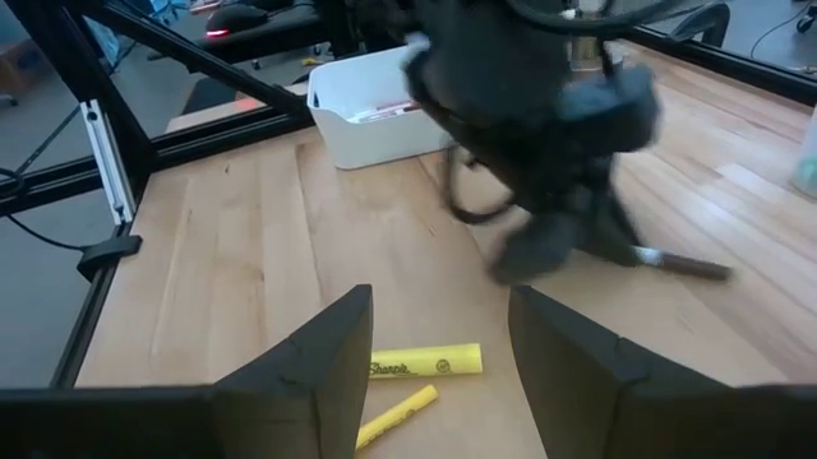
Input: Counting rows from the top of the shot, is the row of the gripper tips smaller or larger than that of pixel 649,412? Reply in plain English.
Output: The row number is smaller for the gripper tips.
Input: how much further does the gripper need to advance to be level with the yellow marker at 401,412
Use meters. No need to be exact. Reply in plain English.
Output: 0.10 meters from the fingertips.
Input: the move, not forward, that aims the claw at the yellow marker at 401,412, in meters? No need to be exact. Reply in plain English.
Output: Jog 0.01 meters to the left and 0.13 meters down.
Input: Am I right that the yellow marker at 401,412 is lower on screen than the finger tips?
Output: Yes.
